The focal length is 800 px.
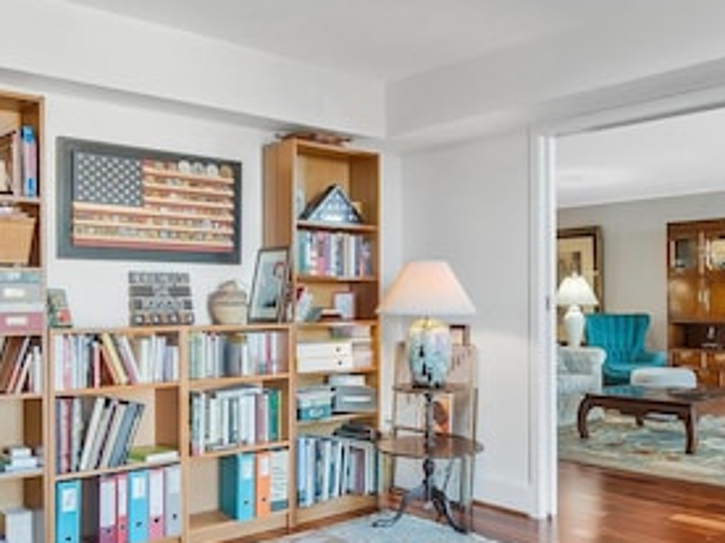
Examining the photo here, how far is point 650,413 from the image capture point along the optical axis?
600 centimetres

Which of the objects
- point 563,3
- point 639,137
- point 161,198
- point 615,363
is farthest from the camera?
point 615,363

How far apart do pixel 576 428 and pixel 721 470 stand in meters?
1.75

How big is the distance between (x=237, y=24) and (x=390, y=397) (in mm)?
2311

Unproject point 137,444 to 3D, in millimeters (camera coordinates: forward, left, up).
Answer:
(3878, 1063, -839)

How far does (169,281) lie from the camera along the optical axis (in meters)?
4.08

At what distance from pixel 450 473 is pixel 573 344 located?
418 centimetres

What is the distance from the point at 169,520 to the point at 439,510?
1362 millimetres

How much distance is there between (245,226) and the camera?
438cm

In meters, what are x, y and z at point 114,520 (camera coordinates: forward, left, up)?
(3.53, 1.08, -1.10)

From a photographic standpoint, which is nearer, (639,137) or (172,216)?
(172,216)

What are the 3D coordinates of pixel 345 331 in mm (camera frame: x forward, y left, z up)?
(4748, 89, -367)

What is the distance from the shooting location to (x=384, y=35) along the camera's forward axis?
3874 millimetres

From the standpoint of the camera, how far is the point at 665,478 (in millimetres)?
5010

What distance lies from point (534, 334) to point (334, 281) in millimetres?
1203

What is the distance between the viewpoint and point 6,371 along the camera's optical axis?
340 cm

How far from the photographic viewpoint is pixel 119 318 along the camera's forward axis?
394 cm

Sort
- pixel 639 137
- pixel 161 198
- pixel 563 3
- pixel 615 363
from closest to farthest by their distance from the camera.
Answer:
pixel 563 3 → pixel 161 198 → pixel 639 137 → pixel 615 363

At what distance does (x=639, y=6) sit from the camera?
3.42 meters

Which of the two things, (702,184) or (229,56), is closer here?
(229,56)

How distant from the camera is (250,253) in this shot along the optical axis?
4389mm

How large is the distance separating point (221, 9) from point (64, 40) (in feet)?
2.18

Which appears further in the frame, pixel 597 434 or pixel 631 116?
pixel 597 434
